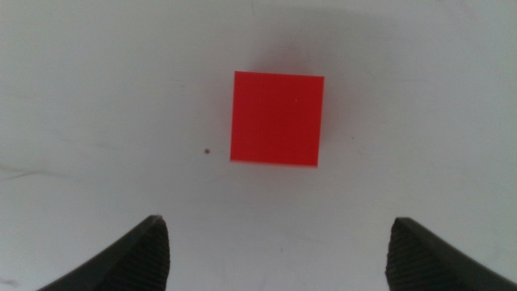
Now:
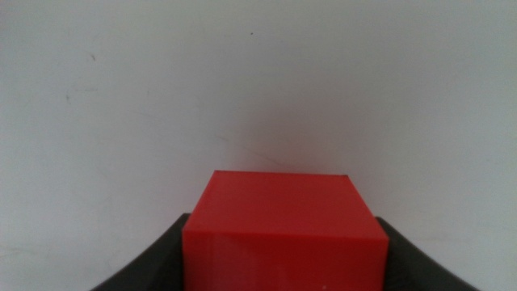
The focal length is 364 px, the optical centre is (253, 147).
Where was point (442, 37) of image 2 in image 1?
[122, 39]
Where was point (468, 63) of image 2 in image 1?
[135, 55]
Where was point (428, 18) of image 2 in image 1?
[115, 28]
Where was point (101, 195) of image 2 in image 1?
out of view
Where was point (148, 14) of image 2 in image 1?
out of view
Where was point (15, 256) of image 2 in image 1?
out of view
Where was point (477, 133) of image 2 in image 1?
[140, 95]
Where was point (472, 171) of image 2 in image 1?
[137, 117]
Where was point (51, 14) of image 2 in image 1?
out of view
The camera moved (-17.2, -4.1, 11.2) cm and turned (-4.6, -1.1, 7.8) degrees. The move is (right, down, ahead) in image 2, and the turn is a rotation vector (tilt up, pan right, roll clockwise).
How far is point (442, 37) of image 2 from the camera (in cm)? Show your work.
Match in image 1: (122, 39)
Lens distortion: small
Corrected for the turn = (122, 39) rotated by (4.6, 1.1, -7.8) degrees = (111, 26)
Disparity in x = 111 − 442 = -331 px
Pixels from centre = 111 − 253 = -142 px
Depth = (focal length × move right − pixels from centre × move ahead) / disparity = (364 × (-17.2) − (-142) × 11.2) / (-331) = (-6260.8 − (-1590.4)) / (-331) = -4670.4 / (-331) = 14.1 cm
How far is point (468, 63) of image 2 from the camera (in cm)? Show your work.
Match in image 1: (135, 55)
Lens distortion: small
Corrected for the turn = (135, 55) rotated by (4.6, 1.1, -7.8) degrees = (127, 41)
Disparity in x = 127 − 468 = -341 px
Pixels from centre = 127 − 253 = -126 px
Depth = (focal length × move right − pixels from centre × move ahead) / disparity = (364 × (-17.2) − (-126) × 11.2) / (-341) = (-6260.8 − (-1411.2)) / (-341) = -4849.6 / (-341) = 14.2 cm
